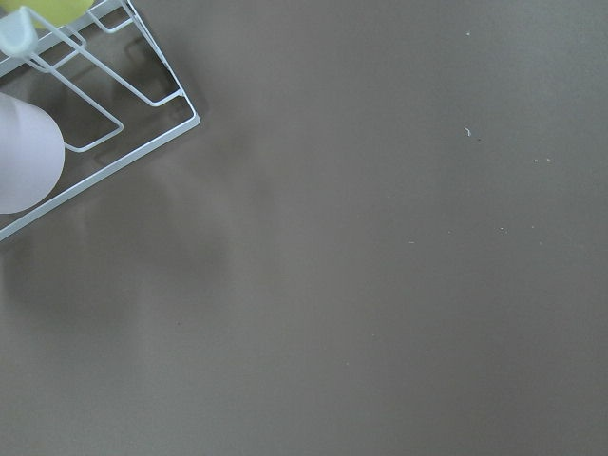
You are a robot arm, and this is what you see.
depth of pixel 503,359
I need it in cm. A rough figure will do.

35cm

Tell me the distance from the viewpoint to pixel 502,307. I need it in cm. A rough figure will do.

35cm

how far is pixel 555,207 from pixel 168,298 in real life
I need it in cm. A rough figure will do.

32cm

